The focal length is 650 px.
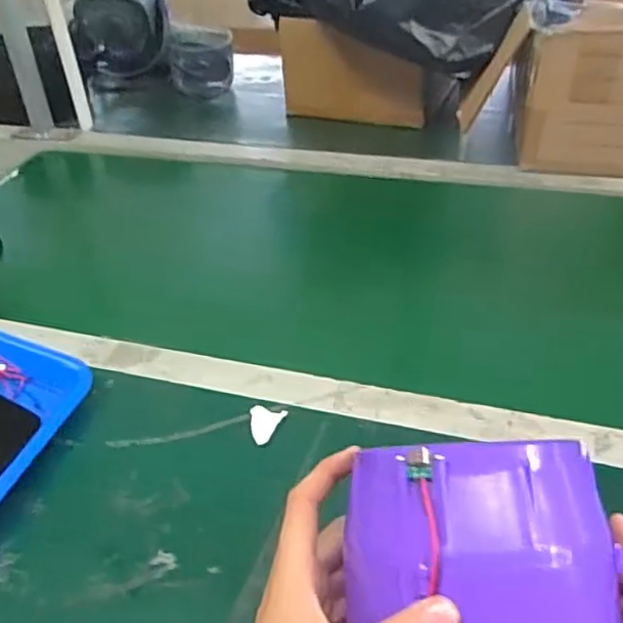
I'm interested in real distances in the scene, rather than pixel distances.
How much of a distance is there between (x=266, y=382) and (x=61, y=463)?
0.17m

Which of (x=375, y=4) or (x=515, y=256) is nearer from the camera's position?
(x=375, y=4)

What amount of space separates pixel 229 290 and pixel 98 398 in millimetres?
721

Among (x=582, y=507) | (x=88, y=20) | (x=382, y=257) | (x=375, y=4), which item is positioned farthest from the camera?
(x=382, y=257)

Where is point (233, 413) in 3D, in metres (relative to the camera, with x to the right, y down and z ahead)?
(-0.063, 0.084, 0.518)

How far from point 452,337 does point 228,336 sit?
43.4 cm

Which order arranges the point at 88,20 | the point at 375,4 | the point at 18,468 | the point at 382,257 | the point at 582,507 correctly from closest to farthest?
the point at 582,507 → the point at 18,468 → the point at 375,4 → the point at 88,20 → the point at 382,257

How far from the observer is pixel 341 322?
1.29m

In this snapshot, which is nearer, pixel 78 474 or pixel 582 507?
pixel 582 507

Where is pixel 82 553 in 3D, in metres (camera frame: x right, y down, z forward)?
(-0.154, 0.163, 0.421)

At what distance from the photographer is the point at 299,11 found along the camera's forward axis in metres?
0.90

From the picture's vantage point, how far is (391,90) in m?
0.94

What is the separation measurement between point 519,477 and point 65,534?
0.31 meters

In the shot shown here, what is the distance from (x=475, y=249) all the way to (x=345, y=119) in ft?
1.14

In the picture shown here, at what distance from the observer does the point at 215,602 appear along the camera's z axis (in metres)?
0.40

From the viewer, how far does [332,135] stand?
102.1 centimetres

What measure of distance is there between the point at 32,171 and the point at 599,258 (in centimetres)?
91.3

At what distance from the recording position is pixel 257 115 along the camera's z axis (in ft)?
3.70

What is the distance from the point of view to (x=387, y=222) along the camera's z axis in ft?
3.96

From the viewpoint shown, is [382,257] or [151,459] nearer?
[151,459]

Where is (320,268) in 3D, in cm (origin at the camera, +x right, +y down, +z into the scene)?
(1.7, -8.0, 125.0)

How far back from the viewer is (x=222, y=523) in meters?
0.44

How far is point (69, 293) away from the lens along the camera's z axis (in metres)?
1.15
